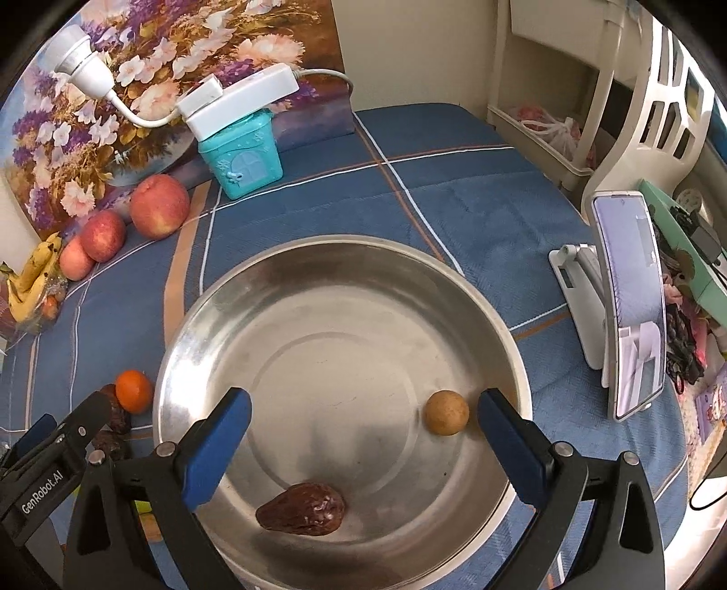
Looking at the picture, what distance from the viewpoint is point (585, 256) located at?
0.17 meters

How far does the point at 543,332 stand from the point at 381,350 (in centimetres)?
12.0

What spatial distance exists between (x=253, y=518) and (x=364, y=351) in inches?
5.37

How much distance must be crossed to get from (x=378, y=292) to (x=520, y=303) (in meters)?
0.11

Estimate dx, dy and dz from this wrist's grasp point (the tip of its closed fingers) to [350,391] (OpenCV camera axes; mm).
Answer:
(-9, 14, 41)

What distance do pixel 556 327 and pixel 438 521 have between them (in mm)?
157

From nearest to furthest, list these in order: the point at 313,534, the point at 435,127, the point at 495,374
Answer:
the point at 313,534, the point at 495,374, the point at 435,127

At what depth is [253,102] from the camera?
19.6cm

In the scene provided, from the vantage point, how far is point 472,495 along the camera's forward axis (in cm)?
12.3

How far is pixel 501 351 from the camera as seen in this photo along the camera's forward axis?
0.464 feet

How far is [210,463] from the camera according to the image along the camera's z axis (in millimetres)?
68

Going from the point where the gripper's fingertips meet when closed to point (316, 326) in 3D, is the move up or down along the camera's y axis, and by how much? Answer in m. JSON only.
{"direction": "up", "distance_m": 0.027}

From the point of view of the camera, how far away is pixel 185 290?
21.1cm

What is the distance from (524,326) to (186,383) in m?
0.24

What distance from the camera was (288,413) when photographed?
0.17 metres

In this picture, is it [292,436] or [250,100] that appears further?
[250,100]

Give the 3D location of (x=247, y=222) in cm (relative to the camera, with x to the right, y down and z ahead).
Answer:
(-11.2, -8.7, 24.4)

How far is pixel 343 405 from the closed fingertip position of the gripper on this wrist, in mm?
45

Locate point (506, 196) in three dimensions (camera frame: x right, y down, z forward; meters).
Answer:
(0.145, -0.117, 0.237)

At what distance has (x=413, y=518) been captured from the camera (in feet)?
0.42

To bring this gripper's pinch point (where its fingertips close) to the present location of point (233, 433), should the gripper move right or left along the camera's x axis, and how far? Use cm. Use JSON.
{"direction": "left", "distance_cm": 4.8}

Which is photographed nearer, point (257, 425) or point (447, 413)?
point (447, 413)

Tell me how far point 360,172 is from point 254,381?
22.5 cm

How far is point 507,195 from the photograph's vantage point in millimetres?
237

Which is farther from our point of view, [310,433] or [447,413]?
[310,433]

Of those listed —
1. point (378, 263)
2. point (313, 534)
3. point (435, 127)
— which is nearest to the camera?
point (313, 534)

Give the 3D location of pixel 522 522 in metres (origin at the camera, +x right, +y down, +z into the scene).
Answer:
(0.101, 0.132, 0.115)
